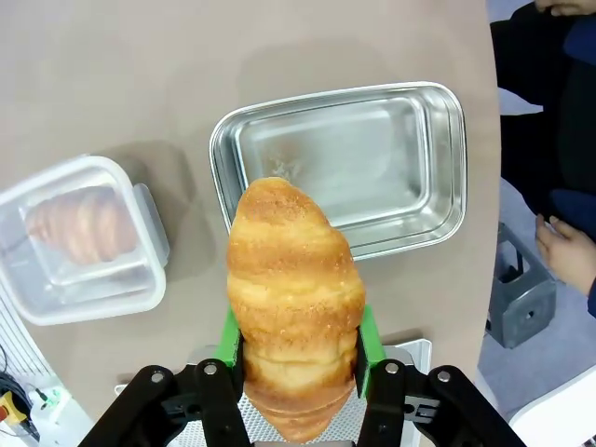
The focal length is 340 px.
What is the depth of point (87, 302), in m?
0.27
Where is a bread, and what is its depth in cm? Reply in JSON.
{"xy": [294, 284], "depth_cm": 11.2}
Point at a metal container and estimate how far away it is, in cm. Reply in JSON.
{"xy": [375, 153], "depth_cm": 28.1}
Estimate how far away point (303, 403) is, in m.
0.11
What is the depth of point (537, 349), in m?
1.70
